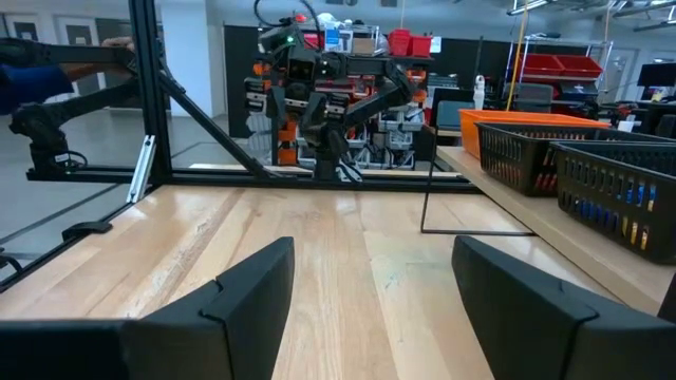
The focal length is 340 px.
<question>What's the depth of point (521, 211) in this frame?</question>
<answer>Estimated at 28.6 cm.</answer>
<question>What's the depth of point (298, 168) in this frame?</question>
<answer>Estimated at 83.3 cm.</answer>
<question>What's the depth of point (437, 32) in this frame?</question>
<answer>Estimated at 448.0 cm.</answer>
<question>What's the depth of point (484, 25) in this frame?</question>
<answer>Estimated at 443.6 cm.</answer>
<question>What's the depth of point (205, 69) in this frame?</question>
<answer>Estimated at 481.7 cm.</answer>
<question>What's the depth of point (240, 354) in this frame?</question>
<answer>Estimated at 6.4 cm.</answer>
